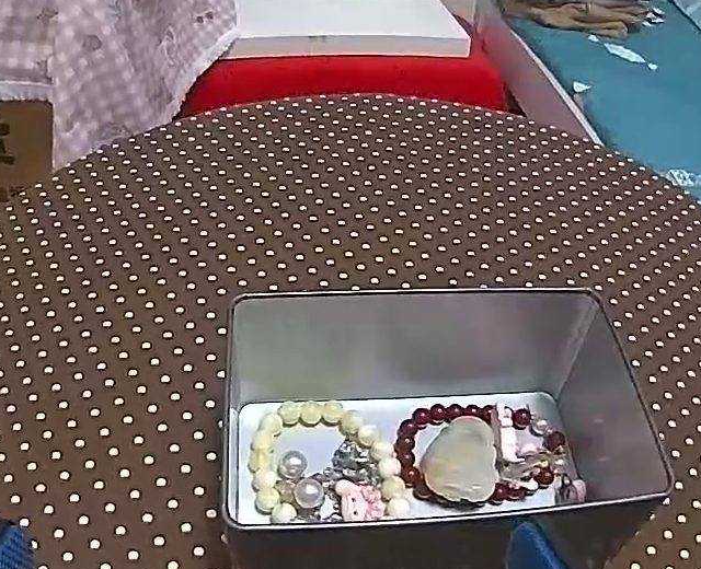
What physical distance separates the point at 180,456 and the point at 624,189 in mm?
342

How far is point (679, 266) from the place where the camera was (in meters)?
0.389

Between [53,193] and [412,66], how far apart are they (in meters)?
1.108

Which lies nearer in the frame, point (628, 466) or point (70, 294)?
point (628, 466)

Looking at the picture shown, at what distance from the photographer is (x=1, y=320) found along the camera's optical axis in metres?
0.321

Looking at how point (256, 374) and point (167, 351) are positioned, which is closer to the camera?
point (256, 374)

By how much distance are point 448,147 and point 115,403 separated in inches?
11.29

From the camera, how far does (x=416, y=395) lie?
297 millimetres

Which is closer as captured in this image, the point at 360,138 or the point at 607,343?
the point at 607,343

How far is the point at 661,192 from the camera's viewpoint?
44.4 cm

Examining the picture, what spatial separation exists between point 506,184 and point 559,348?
179 mm

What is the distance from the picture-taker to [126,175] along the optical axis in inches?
16.53

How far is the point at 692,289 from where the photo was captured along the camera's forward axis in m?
0.373

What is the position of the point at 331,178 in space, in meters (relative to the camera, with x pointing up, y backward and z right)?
(0.067, -0.425, -0.011)

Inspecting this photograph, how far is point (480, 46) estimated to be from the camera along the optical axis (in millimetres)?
1625

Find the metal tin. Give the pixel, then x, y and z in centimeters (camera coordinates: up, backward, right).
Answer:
(437, 567), at (-9.2, -20.9, 3.0)

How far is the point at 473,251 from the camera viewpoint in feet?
1.248

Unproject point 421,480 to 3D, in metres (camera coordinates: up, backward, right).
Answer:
(-0.078, -0.264, 0.029)
